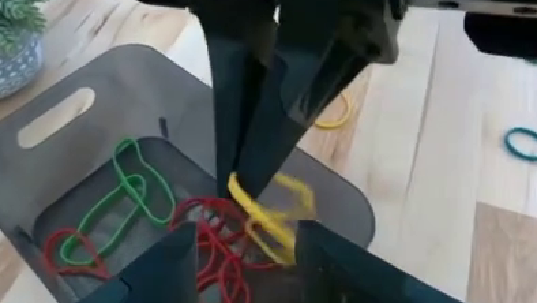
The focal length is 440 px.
how far from the bin at (100, 107) are the gripper tips right now
Report lengths in meters.
Answer: Roughly 0.222 metres.
